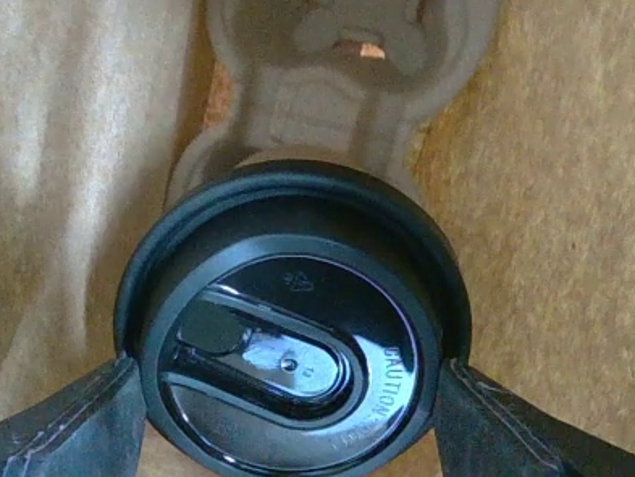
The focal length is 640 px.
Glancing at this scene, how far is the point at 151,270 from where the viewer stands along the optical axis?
0.145 meters

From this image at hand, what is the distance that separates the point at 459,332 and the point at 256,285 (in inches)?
1.87

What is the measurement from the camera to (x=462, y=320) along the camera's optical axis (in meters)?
0.146

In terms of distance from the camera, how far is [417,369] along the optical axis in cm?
13.9

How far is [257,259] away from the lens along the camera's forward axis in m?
0.137

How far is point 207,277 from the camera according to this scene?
136 mm

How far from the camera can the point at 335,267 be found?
0.451ft

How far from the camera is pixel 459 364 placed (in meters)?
0.143

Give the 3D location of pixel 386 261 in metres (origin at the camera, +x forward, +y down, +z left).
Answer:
(0.137, 0.005, -0.015)

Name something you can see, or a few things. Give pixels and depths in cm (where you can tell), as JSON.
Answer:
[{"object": "moulded cardboard cup carrier", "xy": [351, 18]}, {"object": "takeout coffee", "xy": [291, 345], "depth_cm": 13.9}]

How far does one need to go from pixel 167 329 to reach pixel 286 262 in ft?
0.100

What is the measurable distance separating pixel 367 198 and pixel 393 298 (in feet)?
0.078

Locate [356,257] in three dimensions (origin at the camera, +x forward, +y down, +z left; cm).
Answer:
(13.5, 0.4, -0.8)

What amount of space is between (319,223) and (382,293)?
20 millimetres

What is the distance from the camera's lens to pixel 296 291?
139 millimetres
